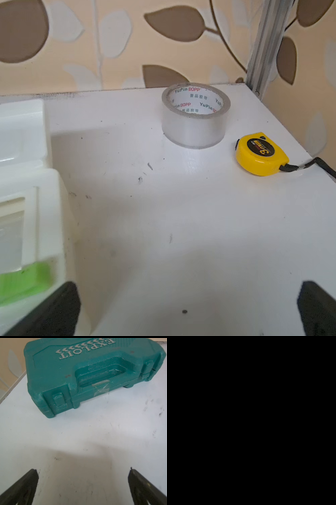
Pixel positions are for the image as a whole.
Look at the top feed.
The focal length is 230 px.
<question>Please estimate how far pixel (51,47) lies from pixel (169,73). Answer in inches. Number only.</question>
<answer>8.6</answer>
<question>I want to know how far pixel (187,242) is from the camera. Answer in inches. Number only.</question>
<answer>8.6</answer>
<question>In this picture, how far from the camera is pixel (246,308)? Answer in inches. Number only.</question>
<answer>7.1</answer>
<question>which one is more distant pixel (51,47) or pixel (87,306)</question>
<answer>pixel (51,47)</answer>
<question>Tell me the distance between pixel (187,242) and pixel (70,106). Answer in inches. Number only.</question>
<answer>11.9</answer>
<question>How much distance separates the camera from pixel (160,44)? Answer in inches. Number only.</question>
<answer>17.6</answer>
